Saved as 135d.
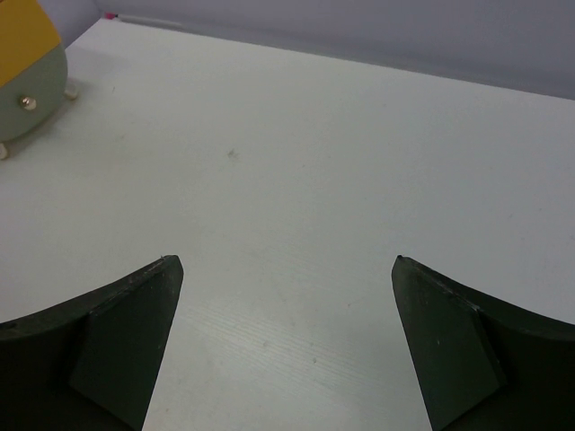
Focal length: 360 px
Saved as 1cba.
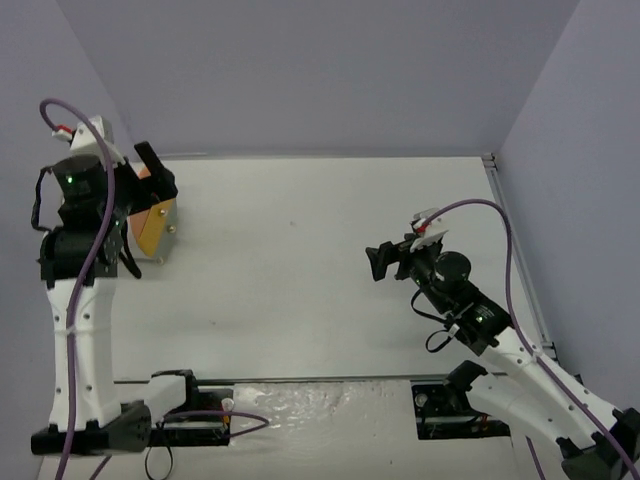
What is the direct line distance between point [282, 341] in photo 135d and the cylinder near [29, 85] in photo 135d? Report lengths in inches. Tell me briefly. ~20.4 inches
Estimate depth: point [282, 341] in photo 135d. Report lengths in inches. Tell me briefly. The depth is 14.4 inches.
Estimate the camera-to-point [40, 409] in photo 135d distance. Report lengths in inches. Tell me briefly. Around 2.7 inches.
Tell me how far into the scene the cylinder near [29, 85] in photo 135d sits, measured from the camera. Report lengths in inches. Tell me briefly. Around 20.4 inches.
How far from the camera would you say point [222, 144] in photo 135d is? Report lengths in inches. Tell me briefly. 20.7 inches from the camera.
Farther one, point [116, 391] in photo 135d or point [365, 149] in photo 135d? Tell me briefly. It's point [365, 149] in photo 135d.
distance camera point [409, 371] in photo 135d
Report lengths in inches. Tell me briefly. That's 13.3 inches.
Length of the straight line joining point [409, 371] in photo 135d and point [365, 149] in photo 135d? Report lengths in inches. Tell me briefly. Close to 11.3 inches.
